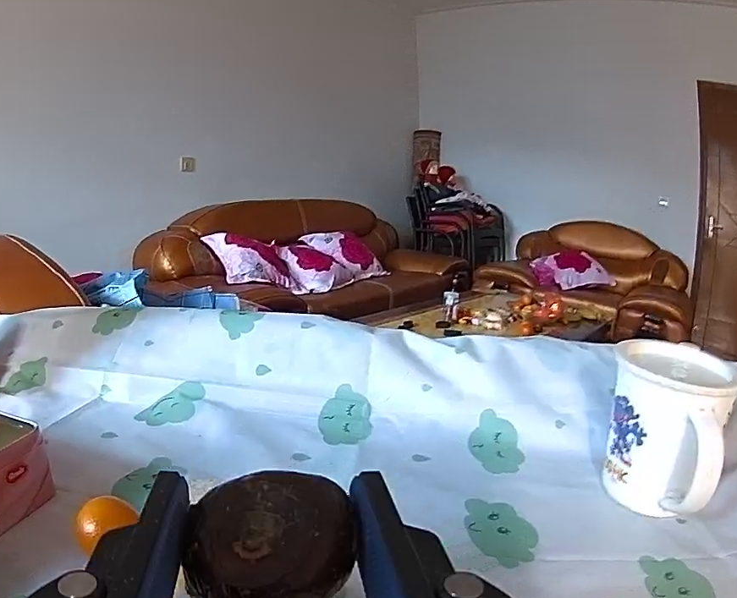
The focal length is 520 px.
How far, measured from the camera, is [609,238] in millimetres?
3525

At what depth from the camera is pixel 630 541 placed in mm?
262

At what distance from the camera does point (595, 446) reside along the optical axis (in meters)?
0.37

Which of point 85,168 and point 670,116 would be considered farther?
point 670,116

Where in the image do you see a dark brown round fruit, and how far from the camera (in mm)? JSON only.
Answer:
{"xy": [270, 548], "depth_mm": 93}

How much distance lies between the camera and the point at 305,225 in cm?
332.1

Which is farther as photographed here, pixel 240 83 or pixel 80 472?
pixel 240 83

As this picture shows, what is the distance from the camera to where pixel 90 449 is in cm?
32.6

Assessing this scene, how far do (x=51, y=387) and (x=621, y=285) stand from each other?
3.45 metres

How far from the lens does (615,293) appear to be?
3130 mm

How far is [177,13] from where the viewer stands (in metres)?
2.69

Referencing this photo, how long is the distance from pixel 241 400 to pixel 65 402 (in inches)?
6.33

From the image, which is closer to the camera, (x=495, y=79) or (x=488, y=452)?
(x=488, y=452)

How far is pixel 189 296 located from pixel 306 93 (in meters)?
2.47

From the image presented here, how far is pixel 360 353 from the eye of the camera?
442mm

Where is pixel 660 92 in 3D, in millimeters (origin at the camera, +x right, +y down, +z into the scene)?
(2386, -1654, 3435)

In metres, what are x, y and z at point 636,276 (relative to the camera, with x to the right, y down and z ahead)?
(1.879, -0.197, 3.274)

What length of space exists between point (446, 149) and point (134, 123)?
289.1cm
